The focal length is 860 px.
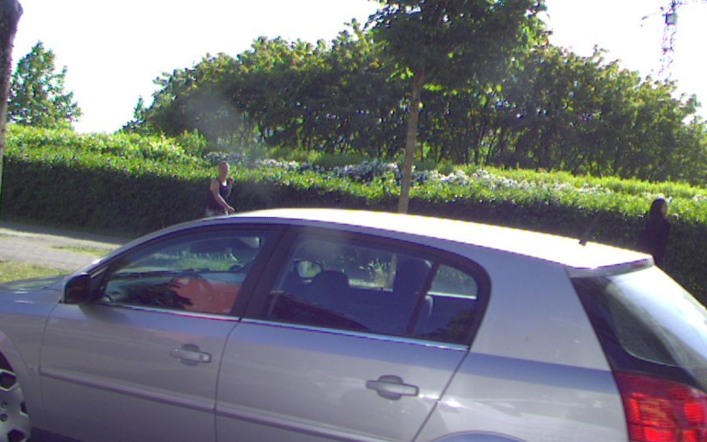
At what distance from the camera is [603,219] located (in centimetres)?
1380

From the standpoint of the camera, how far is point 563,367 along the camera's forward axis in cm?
309

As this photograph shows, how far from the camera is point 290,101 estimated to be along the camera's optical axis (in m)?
31.6

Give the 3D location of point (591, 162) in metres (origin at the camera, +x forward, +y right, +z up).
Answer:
(32.85, 9.25, 2.20)

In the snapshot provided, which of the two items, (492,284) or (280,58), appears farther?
(280,58)

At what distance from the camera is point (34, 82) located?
4426 cm

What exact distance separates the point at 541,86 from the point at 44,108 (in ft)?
84.8

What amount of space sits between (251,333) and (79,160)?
1819 centimetres

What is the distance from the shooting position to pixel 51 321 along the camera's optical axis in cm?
425

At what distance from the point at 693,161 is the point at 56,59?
102 feet

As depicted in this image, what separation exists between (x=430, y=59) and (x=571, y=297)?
7858mm

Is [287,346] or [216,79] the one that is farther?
[216,79]

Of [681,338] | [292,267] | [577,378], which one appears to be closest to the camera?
[577,378]

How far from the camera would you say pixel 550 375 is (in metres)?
3.07

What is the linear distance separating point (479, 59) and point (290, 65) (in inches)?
883

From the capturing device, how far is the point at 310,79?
3074 cm

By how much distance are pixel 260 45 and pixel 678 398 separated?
1289 inches

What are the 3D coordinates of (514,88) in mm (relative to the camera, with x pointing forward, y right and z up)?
(29999, 5656, 4460)

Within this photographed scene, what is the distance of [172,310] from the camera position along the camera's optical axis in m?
4.28

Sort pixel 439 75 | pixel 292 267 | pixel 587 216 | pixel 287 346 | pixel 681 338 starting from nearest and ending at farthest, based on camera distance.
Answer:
pixel 681 338, pixel 287 346, pixel 292 267, pixel 439 75, pixel 587 216

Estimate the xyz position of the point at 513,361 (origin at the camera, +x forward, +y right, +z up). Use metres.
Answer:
(3.16, 0.60, -0.50)

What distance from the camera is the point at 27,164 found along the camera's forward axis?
2000 centimetres

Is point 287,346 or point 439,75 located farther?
point 439,75
